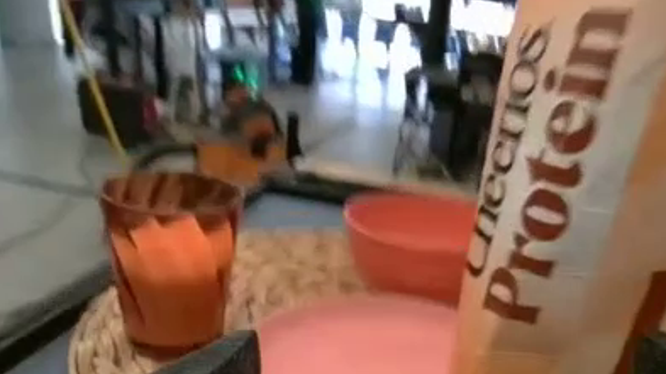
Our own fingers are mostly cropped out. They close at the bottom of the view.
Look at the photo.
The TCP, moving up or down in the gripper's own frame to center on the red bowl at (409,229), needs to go 4 in down.
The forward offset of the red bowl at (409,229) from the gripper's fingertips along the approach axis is 17 in.
